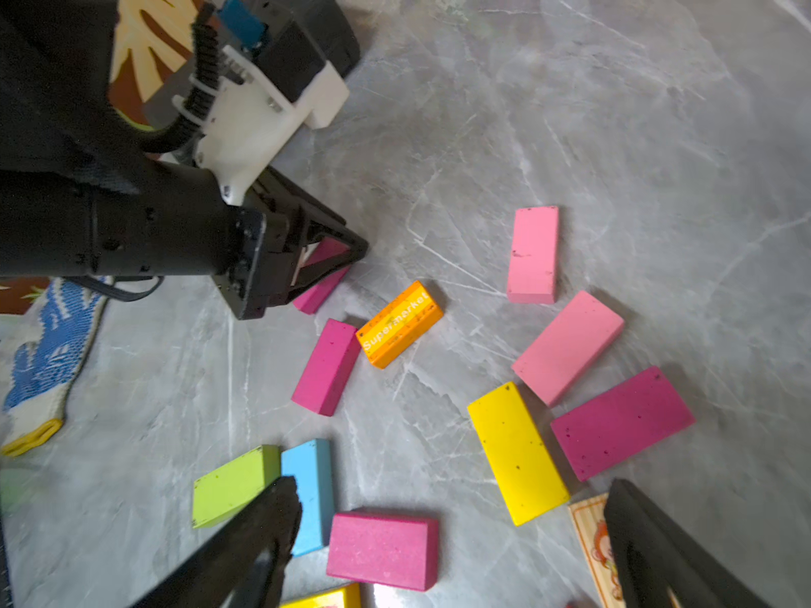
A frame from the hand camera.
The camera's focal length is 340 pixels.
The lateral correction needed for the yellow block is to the right.
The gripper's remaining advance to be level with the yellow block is 0.064 m.
